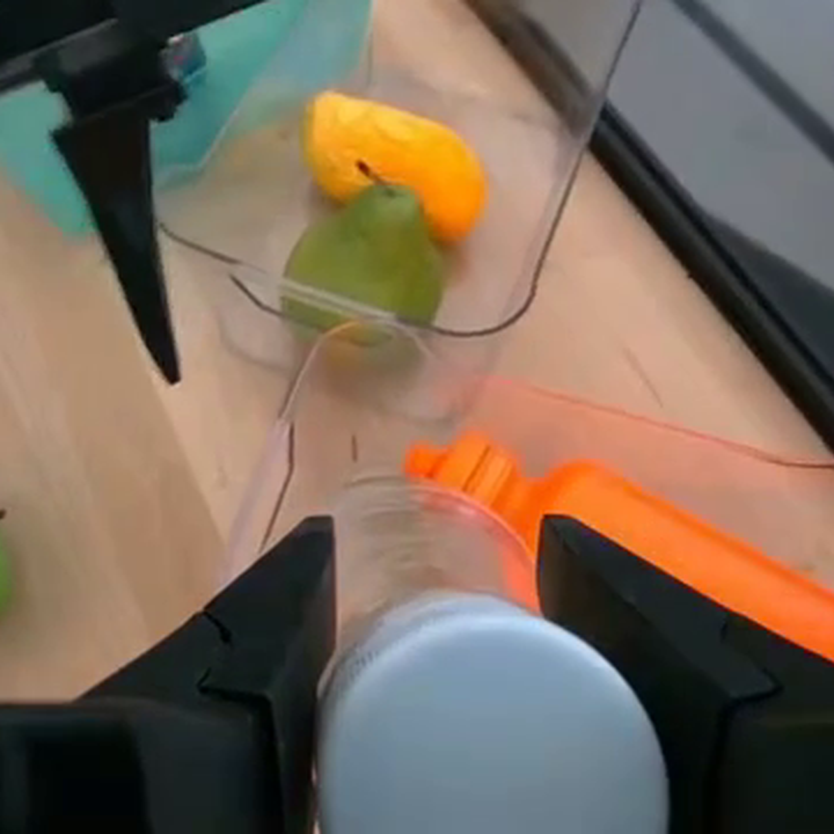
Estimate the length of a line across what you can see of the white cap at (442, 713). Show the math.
True size ≈ 2.8 cm
Edges: (323, 713), (645, 713)
Apparent size = 645 - 323 = 322 px
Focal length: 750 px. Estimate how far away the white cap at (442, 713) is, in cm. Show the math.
Depth = focal length · true size / apparent size = 750 · 2.8 / 322 = 6.5 cm
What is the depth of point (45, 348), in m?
0.370
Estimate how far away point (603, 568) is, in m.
0.084
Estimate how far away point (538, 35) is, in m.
0.454
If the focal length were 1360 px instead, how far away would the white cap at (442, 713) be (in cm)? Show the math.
Depth = focal length · true size / apparent size = 1360 · 2.8 / 322 = 11.8 cm
